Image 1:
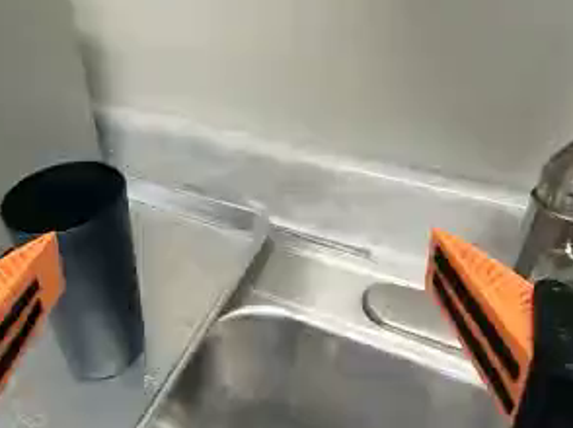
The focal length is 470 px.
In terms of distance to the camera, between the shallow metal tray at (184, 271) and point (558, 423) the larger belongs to the shallow metal tray at (184, 271).
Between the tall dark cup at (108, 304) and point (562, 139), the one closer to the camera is the tall dark cup at (108, 304).
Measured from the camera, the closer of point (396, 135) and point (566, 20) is point (566, 20).
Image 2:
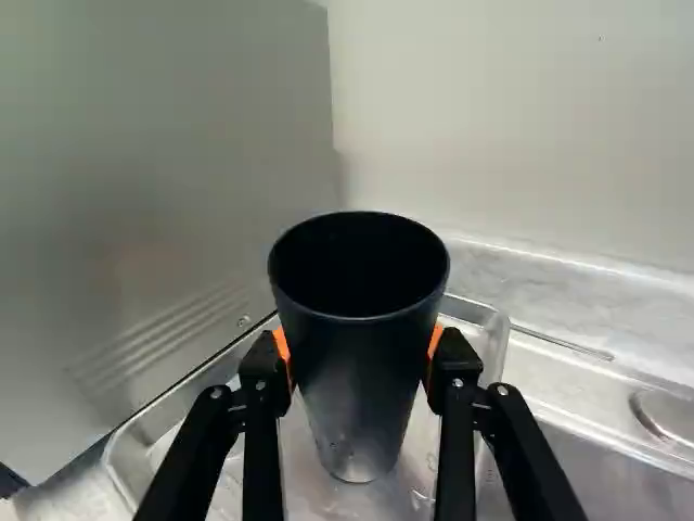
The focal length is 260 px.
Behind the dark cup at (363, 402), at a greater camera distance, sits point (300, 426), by 101 millimeters.
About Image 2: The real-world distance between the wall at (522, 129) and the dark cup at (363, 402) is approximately 303 millimeters.
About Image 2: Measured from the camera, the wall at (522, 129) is 264 millimeters away.
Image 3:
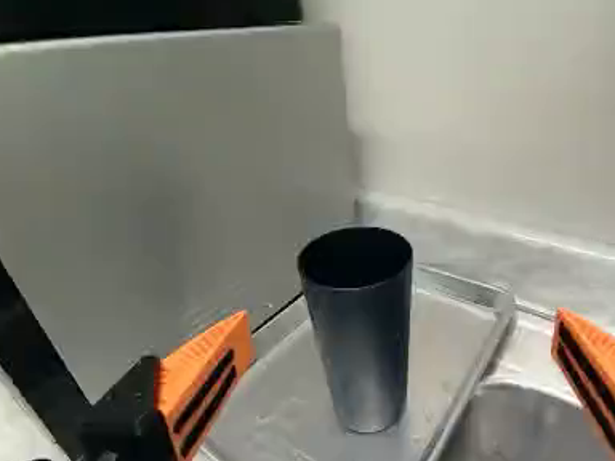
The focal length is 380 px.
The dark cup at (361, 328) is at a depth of 272 millimeters.
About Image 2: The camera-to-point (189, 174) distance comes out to 183 millimeters.
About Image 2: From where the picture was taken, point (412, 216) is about 368 millimeters away.
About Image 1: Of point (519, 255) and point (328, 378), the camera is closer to point (519, 255).
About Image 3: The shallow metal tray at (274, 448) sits 353 millimeters from the camera.
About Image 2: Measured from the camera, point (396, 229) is 150 millimeters away.
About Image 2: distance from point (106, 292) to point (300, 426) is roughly 175 millimeters
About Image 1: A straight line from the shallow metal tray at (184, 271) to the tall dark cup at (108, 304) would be 149 millimeters long.
